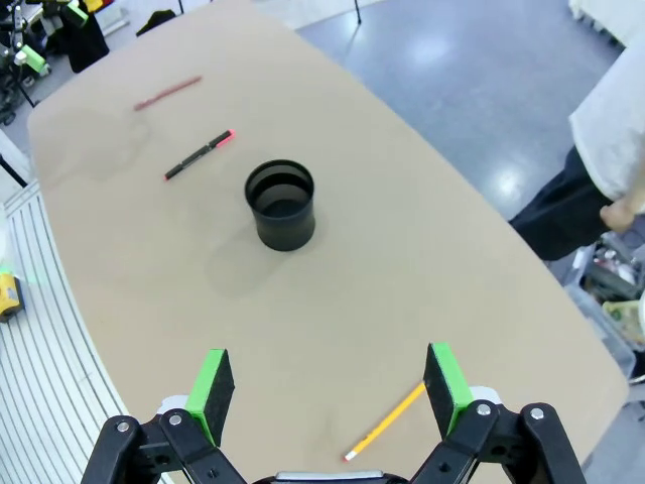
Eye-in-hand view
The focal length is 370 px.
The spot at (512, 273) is 0.000 meters above the table.
